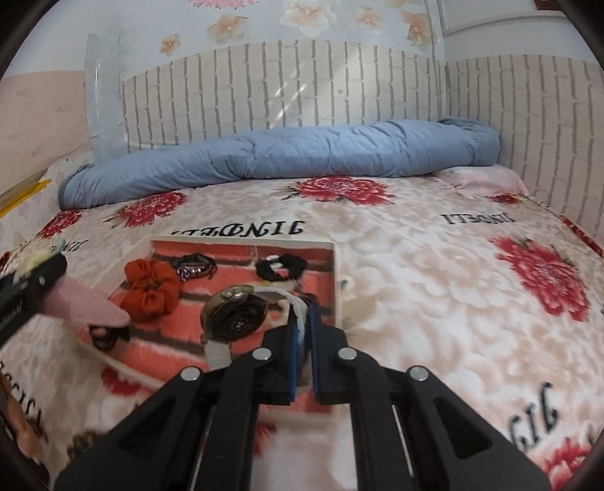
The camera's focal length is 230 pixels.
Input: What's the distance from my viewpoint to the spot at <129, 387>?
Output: Depth: 6.1 inches.
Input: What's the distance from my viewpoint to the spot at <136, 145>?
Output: Depth: 38.2 inches.
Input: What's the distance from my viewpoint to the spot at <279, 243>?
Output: Depth: 13.4 inches.
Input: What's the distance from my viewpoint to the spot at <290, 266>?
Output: Depth: 12.4 inches.
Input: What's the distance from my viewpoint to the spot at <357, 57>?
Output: Depth: 33.8 inches.
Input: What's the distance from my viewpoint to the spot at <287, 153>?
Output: Depth: 27.9 inches.
